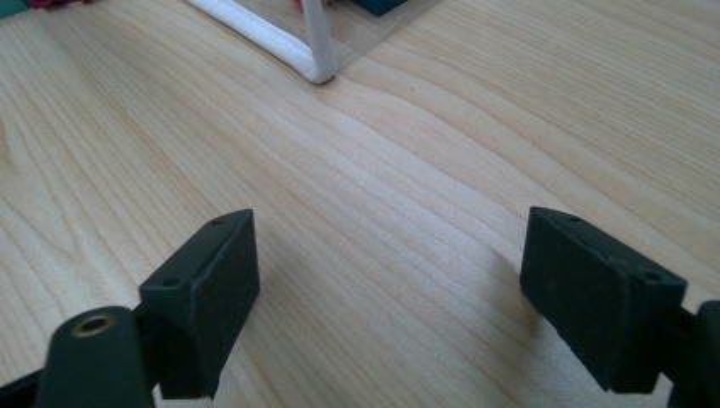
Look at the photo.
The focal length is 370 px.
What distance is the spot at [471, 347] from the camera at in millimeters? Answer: 94 millimeters
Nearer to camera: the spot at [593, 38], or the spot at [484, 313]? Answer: the spot at [484, 313]
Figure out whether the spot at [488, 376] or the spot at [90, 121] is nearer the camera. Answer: the spot at [488, 376]
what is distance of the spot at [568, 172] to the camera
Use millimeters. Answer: 121 millimeters
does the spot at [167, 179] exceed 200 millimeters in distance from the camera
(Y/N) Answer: N
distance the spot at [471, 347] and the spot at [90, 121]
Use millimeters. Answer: 147 millimeters
